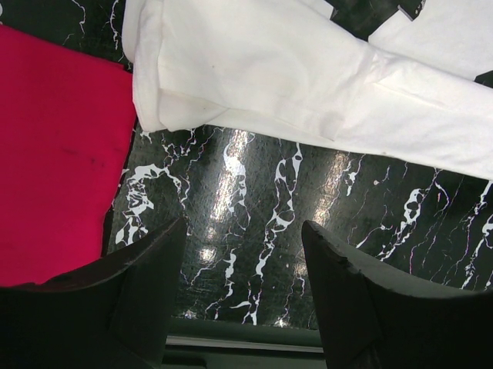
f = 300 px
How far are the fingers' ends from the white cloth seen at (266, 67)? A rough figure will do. 17 centimeters
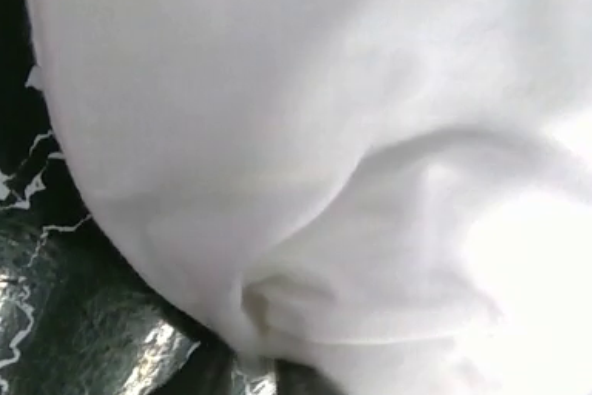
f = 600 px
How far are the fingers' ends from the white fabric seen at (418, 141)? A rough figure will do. 6 centimeters
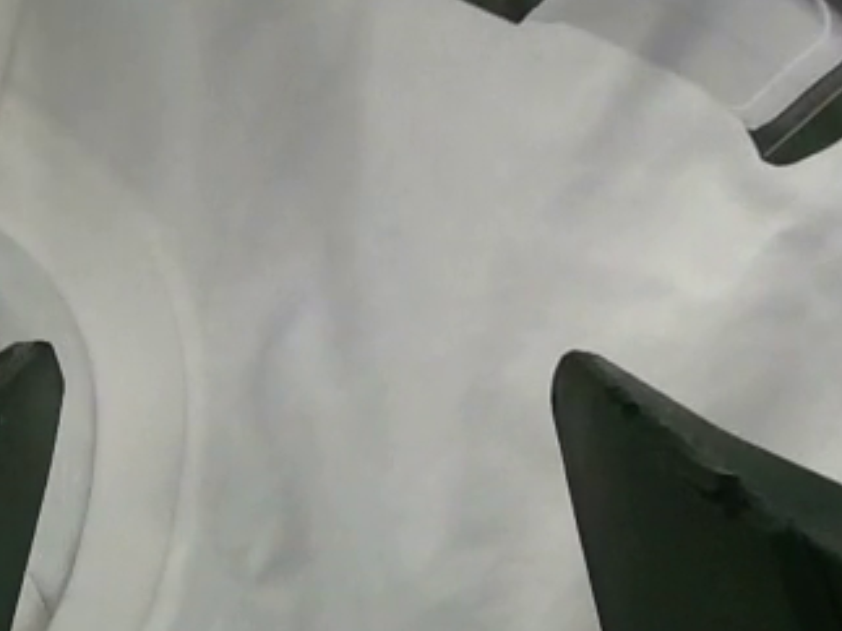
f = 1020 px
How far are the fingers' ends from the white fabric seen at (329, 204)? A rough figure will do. 9 centimeters
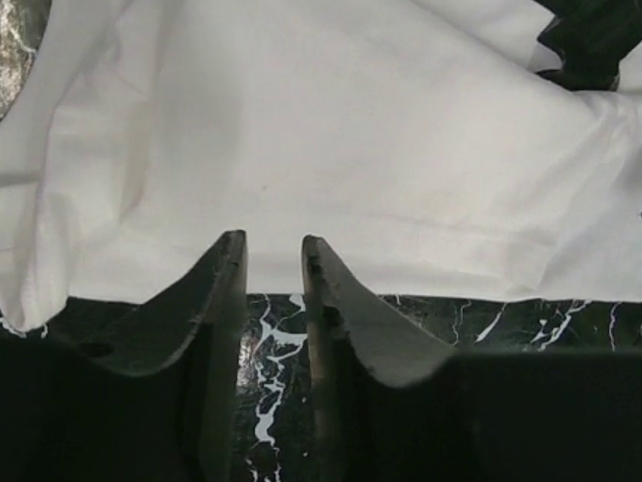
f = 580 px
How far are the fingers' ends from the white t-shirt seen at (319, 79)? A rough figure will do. 8 centimeters
